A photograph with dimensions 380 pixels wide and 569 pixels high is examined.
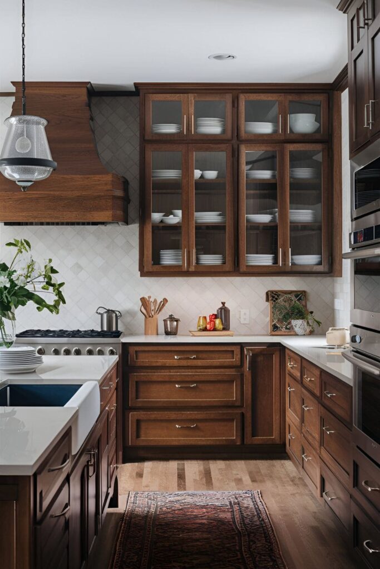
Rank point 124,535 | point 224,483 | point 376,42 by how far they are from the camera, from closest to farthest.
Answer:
1. point 376,42
2. point 124,535
3. point 224,483

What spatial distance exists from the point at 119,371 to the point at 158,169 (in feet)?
5.20

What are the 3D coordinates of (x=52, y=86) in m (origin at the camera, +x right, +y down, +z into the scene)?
(-1.07, -1.54, 4.58)

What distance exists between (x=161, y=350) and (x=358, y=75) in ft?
7.93

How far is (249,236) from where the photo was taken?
460 cm

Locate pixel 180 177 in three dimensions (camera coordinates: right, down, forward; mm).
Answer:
(-74, -838, 4613)

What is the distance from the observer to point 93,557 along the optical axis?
2.85 m

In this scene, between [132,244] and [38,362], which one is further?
[132,244]

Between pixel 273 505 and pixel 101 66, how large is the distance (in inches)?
125

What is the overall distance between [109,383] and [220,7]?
2.15 m

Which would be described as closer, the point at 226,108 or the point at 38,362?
the point at 38,362

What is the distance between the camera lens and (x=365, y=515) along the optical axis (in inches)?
97.0

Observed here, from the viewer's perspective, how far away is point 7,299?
265cm

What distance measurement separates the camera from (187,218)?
4602mm

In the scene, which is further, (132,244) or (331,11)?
(132,244)

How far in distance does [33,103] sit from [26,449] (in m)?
3.63

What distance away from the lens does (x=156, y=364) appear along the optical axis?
439 centimetres

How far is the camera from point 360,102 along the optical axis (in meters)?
2.74

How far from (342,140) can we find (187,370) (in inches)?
83.8

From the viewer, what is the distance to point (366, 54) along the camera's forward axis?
261 centimetres

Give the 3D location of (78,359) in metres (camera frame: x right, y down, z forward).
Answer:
(-0.62, 0.42, 3.26)

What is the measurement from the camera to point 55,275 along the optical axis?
492 centimetres

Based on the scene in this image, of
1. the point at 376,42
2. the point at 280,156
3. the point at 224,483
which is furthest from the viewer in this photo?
the point at 280,156
